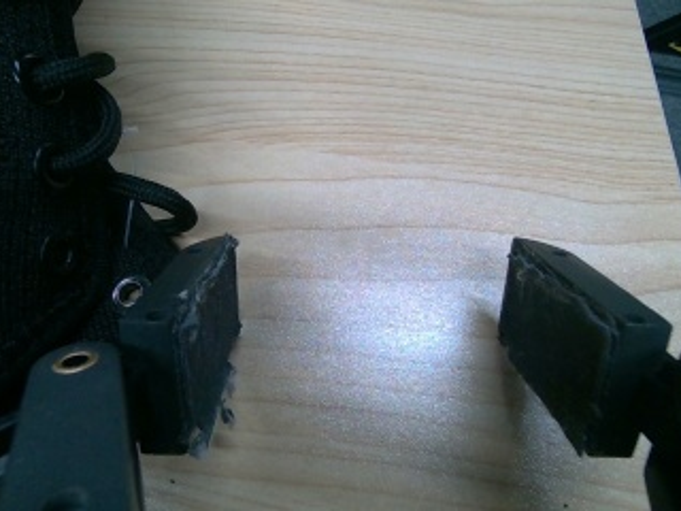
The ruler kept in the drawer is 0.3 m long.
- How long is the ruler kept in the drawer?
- The ruler is 0.3 m long.
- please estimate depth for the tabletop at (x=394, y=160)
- 0.134 metres
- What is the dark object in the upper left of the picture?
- A black lace-up shoe
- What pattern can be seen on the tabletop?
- It has a light wood-grain pattern with wavy lines.
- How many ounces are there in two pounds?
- 32 ounces
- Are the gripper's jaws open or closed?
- The gripper's jaws are open.
